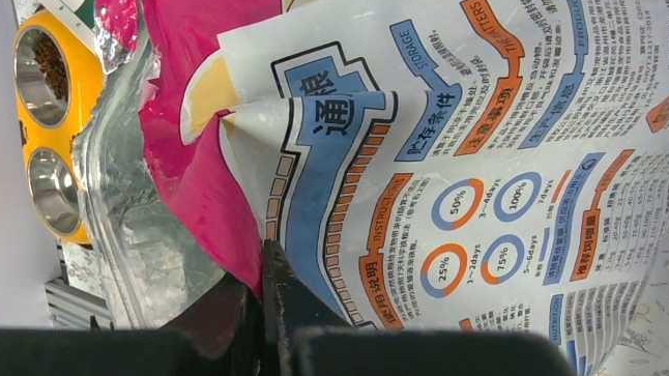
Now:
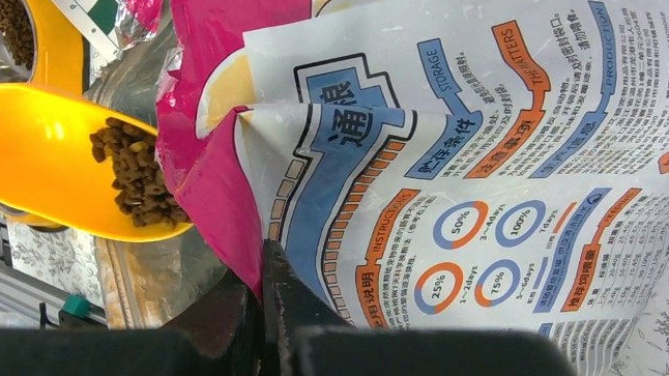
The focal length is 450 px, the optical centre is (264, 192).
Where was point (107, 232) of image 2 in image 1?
moved
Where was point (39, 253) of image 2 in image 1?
[90, 269]
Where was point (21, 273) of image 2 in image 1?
[77, 290]
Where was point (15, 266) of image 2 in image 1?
[71, 283]
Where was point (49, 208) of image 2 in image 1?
moved
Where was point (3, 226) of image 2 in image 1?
[59, 247]
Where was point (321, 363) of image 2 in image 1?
on the gripper
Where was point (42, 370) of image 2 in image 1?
on the gripper
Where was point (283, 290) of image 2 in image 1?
on the gripper
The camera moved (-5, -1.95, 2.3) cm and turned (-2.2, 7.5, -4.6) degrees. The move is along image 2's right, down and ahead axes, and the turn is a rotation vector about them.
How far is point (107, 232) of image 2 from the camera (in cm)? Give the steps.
Match in image 1: it moved, so can't triangulate
Estimated depth ≈ 20.3 cm
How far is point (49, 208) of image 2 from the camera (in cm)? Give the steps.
Match in image 1: it moved, so can't triangulate
Estimated depth ≈ 21.0 cm
